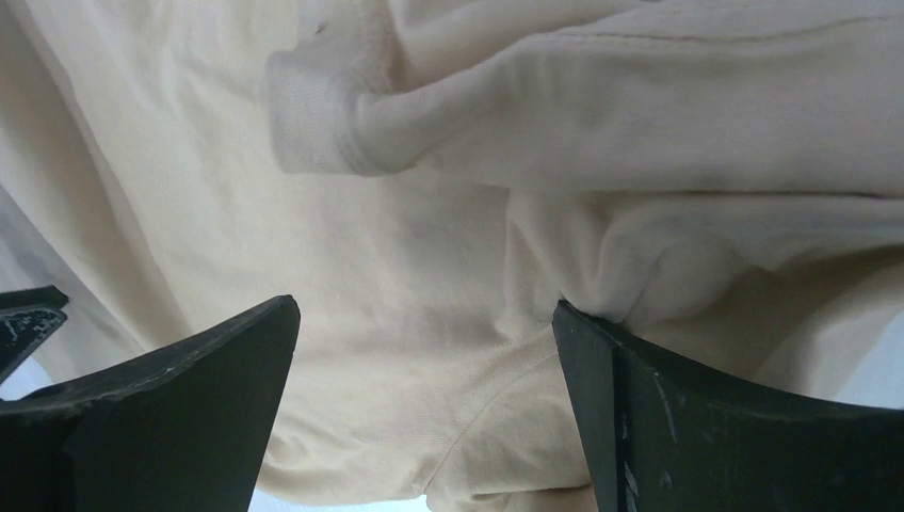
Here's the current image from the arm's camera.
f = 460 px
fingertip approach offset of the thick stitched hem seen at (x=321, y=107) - 0.046 m
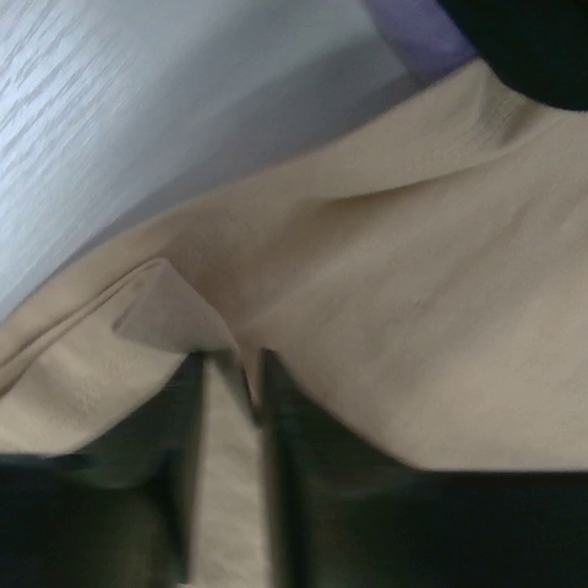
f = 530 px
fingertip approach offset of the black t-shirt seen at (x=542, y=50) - 0.020 m
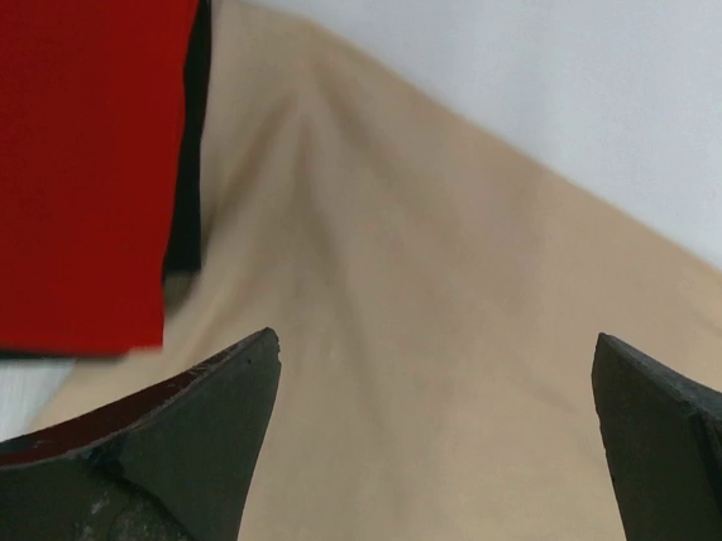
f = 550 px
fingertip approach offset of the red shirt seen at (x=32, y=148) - 0.057 m
